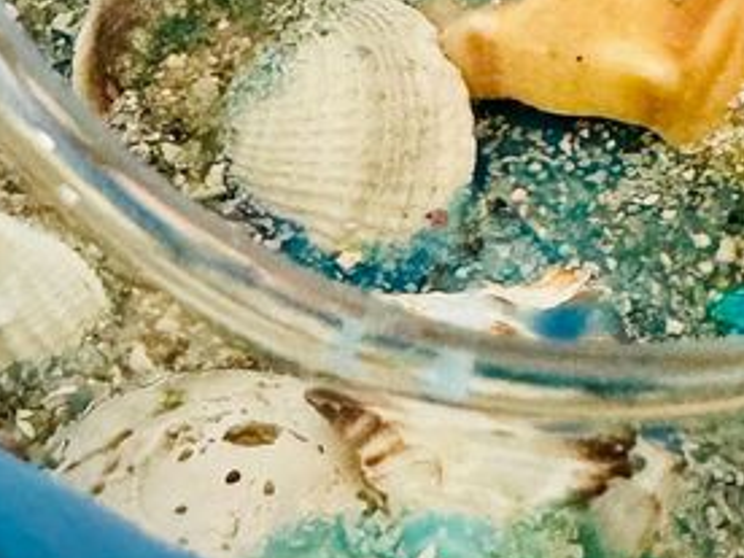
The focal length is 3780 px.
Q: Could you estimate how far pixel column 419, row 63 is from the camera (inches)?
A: Close to 10 in.
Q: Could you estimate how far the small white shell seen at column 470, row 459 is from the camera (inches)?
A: Close to 9 in.
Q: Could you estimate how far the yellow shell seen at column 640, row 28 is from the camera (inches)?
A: Close to 10 in.
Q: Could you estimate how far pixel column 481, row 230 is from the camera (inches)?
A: Close to 10 in.
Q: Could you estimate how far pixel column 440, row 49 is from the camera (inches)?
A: Close to 10 in.
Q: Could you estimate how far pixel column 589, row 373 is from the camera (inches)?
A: Close to 8 in.
